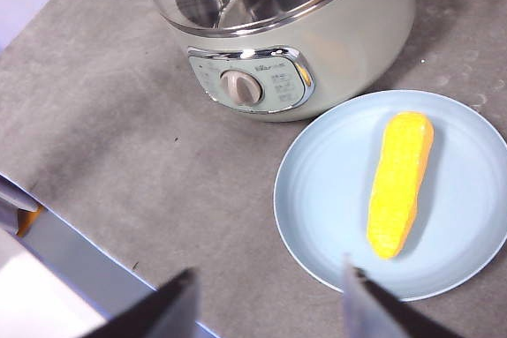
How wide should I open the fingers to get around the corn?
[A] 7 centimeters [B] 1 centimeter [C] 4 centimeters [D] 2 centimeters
C
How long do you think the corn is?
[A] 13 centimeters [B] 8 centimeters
A
